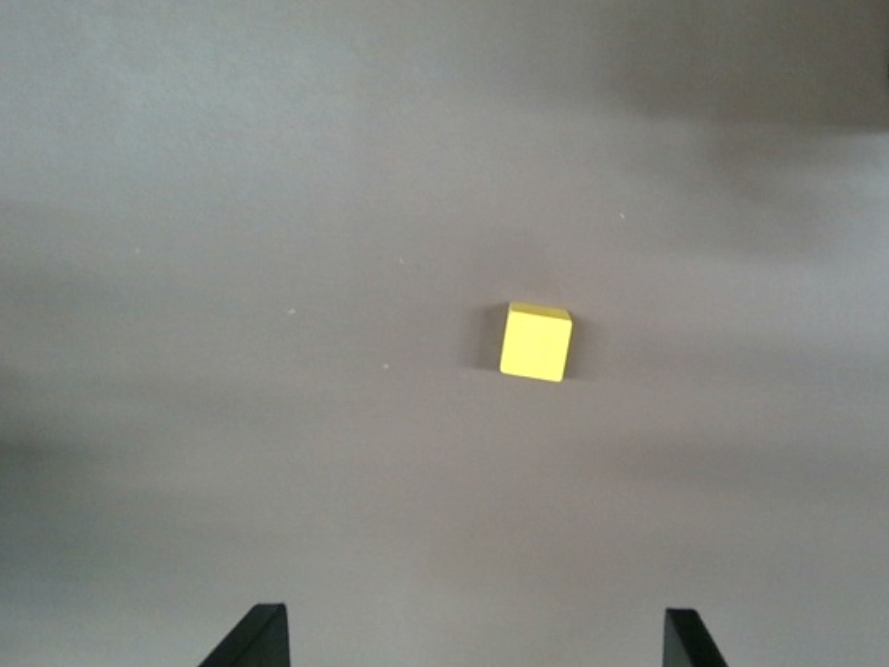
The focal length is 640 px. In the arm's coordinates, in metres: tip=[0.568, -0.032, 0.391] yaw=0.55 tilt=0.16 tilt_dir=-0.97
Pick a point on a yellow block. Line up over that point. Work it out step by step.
Yellow block: at (537, 339)
Going straight down, the gripper lands at: (502, 349)
Offset right in the image ≈ 0.028 m
Offset up in the image ≈ 0.007 m
Image right, in the arm's axes = (cos(yaw), sin(yaw)) = (cos(0.55), sin(0.55)) = (0.853, 0.523)
Image up, in the arm's axes = (-sin(yaw), cos(yaw)) = (-0.523, 0.853)
Move = offset right × image right + offset up × image up = 0.028 × (0.853, 0.523) + 0.007 × (-0.523, 0.853) = (0.020, 0.021) m
Goal = tip + move = (0.568, -0.032) + (0.020, 0.021) = (0.588, -0.011) m
Distance to move = √(0.020² + 0.021²) = 0.029 m
Lined up before the move (within 0.02 m)? 0.029 ≥ 0.02, so no
